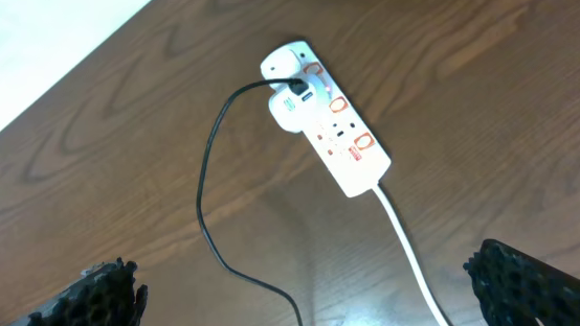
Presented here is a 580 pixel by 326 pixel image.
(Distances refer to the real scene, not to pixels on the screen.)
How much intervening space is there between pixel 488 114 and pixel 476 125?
1.8 centimetres

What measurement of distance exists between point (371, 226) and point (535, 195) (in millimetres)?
179

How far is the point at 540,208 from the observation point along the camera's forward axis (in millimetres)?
362

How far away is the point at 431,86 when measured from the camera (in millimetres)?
400

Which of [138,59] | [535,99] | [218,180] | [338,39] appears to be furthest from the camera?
[138,59]

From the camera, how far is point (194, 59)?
0.490 metres

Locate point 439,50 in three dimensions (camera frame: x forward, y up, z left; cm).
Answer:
(40.0, 13.4, -17.8)

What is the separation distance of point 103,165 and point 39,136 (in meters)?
0.144

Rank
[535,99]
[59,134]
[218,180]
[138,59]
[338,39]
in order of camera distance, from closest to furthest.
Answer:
[535,99]
[338,39]
[218,180]
[138,59]
[59,134]

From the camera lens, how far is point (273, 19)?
18.07 inches

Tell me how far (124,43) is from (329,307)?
1.607 ft

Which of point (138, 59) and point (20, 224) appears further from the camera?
point (20, 224)

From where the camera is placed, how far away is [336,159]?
1.314 ft

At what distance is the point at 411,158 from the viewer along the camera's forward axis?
402 mm

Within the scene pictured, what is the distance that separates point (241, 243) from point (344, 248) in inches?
5.42

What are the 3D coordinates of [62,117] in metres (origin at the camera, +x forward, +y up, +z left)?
(0.553, 0.075, 0.373)

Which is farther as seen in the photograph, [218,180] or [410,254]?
[218,180]

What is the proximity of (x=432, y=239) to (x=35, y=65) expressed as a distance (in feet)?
2.012

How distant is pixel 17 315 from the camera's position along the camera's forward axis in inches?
22.00

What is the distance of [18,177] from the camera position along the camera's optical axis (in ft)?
1.881

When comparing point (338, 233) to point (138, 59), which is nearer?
point (338, 233)

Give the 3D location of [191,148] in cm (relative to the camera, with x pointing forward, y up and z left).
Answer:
(48.4, 2.0, 14.0)

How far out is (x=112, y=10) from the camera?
49.9 centimetres
